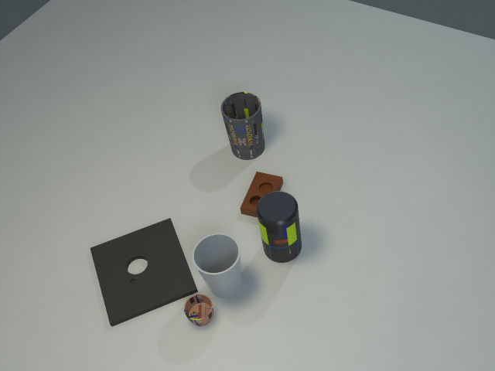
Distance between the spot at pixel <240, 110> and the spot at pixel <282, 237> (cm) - 30.9 cm
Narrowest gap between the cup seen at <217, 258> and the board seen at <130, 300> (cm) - 1.9 cm
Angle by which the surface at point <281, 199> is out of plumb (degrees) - 90°
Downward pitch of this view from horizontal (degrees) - 51°
